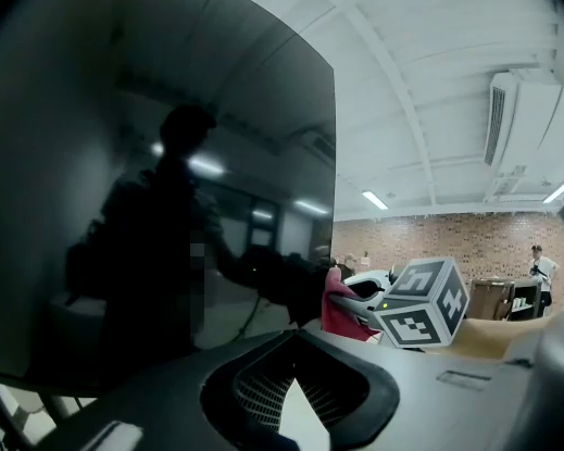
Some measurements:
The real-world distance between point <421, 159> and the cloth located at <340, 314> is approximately 2.99 metres.
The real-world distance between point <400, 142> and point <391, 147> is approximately 0.15 metres.
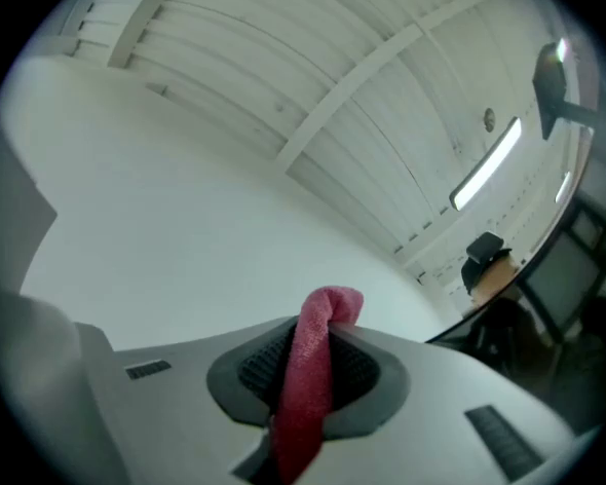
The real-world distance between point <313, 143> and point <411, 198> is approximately 1.03 metres.
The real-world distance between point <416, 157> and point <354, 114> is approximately 0.64 metres.
